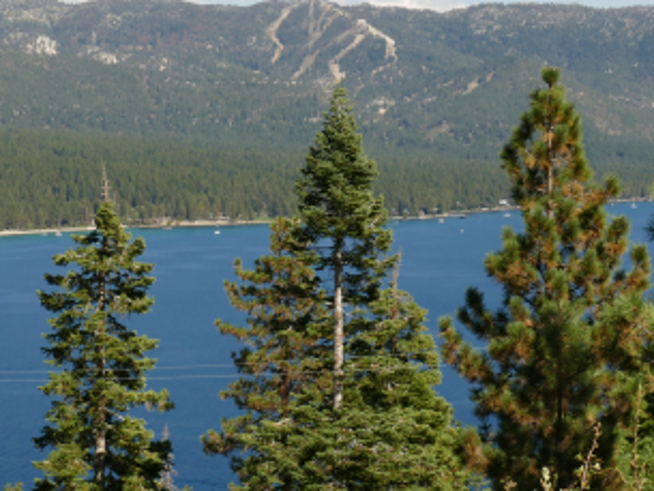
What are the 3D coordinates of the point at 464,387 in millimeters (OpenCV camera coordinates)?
(7076, 7351, 56238)

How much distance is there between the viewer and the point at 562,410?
13.0 meters

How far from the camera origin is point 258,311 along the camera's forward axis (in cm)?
2137

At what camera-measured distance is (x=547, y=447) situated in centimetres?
1304

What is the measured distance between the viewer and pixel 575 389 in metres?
12.9

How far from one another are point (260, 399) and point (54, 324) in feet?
13.4

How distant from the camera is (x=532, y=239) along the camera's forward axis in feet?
46.8

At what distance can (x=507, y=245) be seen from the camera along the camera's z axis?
14110 millimetres

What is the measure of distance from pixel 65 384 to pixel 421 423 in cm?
639

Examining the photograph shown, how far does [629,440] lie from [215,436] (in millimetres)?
14210

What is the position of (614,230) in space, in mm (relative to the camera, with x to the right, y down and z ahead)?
(3757, -199, 14283)

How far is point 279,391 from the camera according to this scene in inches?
828

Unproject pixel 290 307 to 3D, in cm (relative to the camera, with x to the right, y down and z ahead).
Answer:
(-70, 116, 1998)

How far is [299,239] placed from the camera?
19203mm

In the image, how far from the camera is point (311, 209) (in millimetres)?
18832

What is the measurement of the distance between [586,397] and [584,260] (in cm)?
190

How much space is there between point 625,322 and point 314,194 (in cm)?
907
